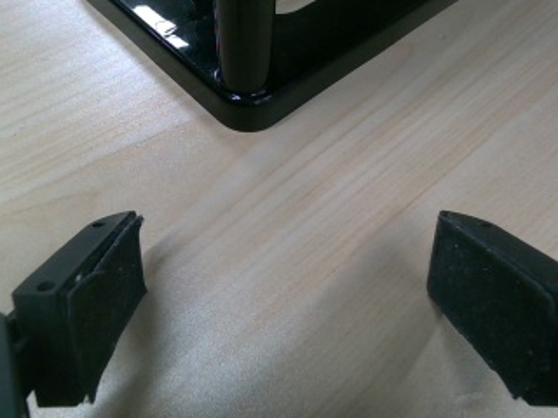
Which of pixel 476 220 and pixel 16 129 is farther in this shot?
pixel 16 129

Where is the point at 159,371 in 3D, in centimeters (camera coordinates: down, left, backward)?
(4.0, 3.0, -9.1)

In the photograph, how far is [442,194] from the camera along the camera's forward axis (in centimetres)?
12.3

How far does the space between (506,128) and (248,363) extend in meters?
0.12

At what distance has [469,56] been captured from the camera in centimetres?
15.6

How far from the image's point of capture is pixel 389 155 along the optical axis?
12.8 centimetres

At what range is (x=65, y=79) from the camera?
134 mm

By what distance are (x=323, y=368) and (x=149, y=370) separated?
1.70 inches

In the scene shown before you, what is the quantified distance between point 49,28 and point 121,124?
0.06 m

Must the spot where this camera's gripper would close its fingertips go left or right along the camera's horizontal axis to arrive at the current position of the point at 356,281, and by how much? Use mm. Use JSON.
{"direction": "right", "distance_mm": 21}

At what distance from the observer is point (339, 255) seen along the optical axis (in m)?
0.11

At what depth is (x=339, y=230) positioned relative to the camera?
0.373 ft

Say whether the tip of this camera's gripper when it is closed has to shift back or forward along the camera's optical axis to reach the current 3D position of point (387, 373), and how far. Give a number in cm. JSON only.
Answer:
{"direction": "back", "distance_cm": 1.8}

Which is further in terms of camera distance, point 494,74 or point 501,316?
point 494,74

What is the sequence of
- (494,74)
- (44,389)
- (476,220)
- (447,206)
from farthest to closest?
1. (494,74)
2. (447,206)
3. (476,220)
4. (44,389)

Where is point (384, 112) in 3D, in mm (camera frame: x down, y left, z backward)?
(-34, -37, -138)

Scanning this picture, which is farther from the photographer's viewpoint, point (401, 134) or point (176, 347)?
point (401, 134)

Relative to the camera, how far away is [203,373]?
0.09 meters

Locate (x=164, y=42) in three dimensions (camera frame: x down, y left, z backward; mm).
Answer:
(-59, 40, -130)

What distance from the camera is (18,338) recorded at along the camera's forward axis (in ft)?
0.19

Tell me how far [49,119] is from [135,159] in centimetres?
3.6

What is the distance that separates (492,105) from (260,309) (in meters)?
0.11

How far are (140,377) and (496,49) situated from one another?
0.573 ft

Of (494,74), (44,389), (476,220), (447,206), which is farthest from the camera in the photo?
(494,74)

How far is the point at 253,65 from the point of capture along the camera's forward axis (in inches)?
4.45

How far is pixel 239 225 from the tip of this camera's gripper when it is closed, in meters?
0.01

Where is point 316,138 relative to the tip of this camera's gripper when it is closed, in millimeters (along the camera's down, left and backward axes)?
(-31, -12, -16)
